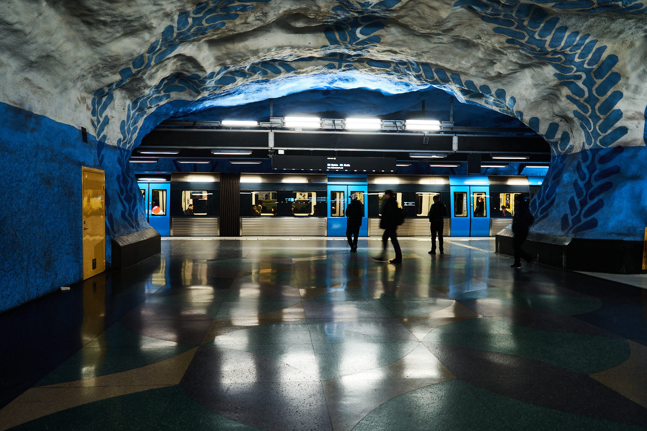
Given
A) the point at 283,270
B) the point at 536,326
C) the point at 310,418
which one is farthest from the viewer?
the point at 283,270

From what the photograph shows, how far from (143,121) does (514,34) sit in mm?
8169

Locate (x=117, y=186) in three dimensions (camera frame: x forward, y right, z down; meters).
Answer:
(9.34, -4.47, -0.62)

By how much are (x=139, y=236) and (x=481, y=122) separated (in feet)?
43.6

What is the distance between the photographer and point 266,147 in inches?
488

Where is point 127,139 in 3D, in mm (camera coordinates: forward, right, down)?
(9781, -4443, -1736)

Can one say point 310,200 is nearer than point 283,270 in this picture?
No

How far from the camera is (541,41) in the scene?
24.7 ft

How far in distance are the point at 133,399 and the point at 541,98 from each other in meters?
9.82

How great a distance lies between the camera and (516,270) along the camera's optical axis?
851 cm

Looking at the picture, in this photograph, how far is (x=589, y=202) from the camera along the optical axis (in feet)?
28.7

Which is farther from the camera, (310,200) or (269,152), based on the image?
(310,200)

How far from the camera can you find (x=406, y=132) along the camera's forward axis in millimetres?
12789

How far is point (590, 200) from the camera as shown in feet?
28.6

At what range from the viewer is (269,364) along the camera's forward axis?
11.3 ft

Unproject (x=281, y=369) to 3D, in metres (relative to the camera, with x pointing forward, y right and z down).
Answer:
(3.34, -0.32, 1.19)

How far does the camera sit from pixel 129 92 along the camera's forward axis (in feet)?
28.2

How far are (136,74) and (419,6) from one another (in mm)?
4970

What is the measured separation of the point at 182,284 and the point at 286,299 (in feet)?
6.94

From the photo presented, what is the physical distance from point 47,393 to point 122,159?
7810 millimetres

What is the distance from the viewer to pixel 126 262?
8.66 meters

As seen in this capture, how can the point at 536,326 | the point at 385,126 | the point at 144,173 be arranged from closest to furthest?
the point at 536,326 → the point at 385,126 → the point at 144,173
